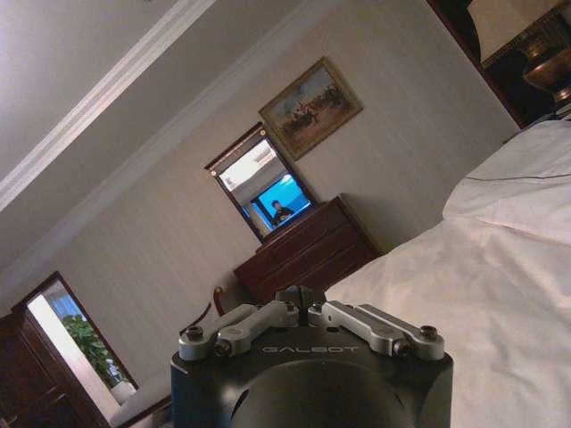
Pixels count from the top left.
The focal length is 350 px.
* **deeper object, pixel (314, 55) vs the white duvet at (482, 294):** Pixel (314, 55)
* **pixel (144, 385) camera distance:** 3.53 m
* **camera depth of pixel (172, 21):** 2.44 m
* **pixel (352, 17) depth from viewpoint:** 3.15 m
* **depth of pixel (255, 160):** 3.47 m
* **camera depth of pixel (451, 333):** 0.60 m
